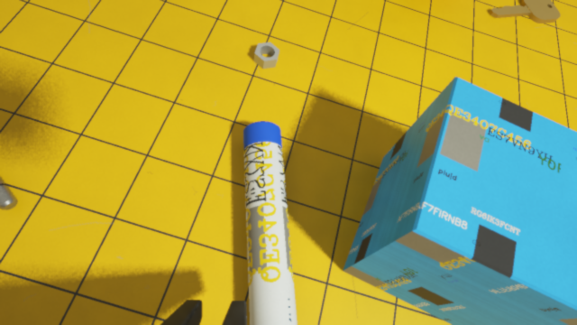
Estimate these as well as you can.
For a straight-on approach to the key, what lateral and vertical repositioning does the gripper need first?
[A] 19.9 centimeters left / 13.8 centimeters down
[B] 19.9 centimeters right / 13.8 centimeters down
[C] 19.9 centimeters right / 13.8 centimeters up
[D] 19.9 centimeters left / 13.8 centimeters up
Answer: [C] 19.9 centimeters right / 13.8 centimeters up
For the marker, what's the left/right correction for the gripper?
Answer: 1.6 centimeters right
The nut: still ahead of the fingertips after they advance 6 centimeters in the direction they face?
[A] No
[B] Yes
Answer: [B] Yes
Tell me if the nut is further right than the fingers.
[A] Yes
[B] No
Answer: [A] Yes
